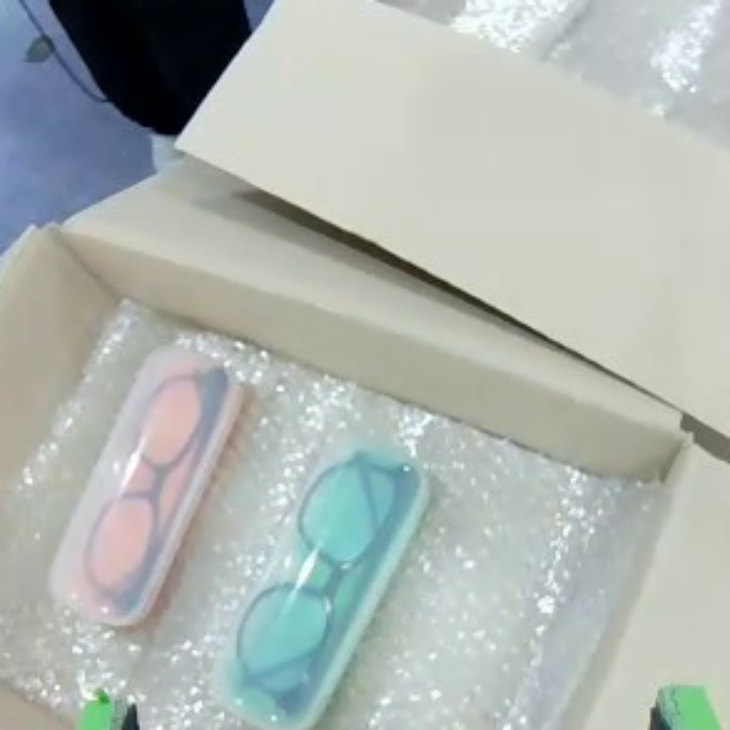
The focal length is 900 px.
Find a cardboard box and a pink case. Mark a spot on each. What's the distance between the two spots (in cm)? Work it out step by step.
Cardboard box: at (541, 193), depth: about 42.9 cm
Pink case: at (180, 409), depth: about 53.0 cm
Offset across the image: about 22.2 cm
Depth offset = 53.0 - 42.9 = 10.1 cm
Total distance = sqrt(offset across the image^2 + depth offset^2) = sqrt(22.2^2 + 10.1^2) = 24.4 cm
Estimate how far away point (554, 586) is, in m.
0.462
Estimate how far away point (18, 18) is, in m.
2.044
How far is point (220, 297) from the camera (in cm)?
48.4
